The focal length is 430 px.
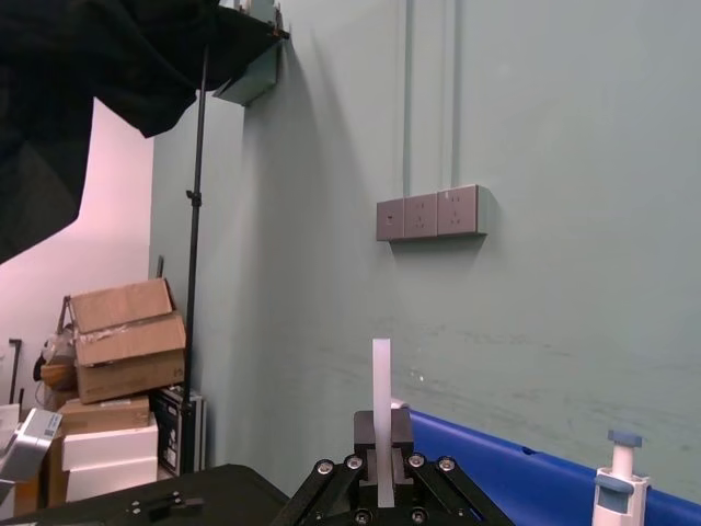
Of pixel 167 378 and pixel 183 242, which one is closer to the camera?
pixel 167 378

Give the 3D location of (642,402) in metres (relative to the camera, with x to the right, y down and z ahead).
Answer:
(0.395, 0.183, 0.587)

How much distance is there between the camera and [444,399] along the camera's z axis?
843mm

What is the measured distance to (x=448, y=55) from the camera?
0.866 metres

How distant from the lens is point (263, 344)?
140.6 cm

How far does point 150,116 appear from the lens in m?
1.215

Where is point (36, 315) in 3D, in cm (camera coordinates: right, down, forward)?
(-163.8, 23.2, 220.0)

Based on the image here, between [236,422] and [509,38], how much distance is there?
142.4 centimetres

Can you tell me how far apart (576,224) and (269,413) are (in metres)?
1.065

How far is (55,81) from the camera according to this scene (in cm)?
114.2

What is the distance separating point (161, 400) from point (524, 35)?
1.735 m

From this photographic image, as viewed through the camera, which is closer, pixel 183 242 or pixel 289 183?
pixel 289 183

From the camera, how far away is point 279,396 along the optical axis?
4.319 feet

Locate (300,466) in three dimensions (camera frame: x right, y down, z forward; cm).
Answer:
(-15.4, 55.7, 121.9)

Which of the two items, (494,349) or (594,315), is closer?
(594,315)

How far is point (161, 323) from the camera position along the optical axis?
175.2 cm

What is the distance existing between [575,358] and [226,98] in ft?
4.557

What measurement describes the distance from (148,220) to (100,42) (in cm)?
156.6

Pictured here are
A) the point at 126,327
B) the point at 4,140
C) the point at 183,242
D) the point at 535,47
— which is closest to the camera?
the point at 535,47

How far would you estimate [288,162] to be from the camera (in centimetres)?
132.1

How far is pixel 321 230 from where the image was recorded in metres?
1.181

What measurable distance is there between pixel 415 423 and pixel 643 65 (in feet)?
1.943

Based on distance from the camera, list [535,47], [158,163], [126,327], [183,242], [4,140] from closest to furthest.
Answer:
[535,47] < [4,140] < [126,327] < [183,242] < [158,163]
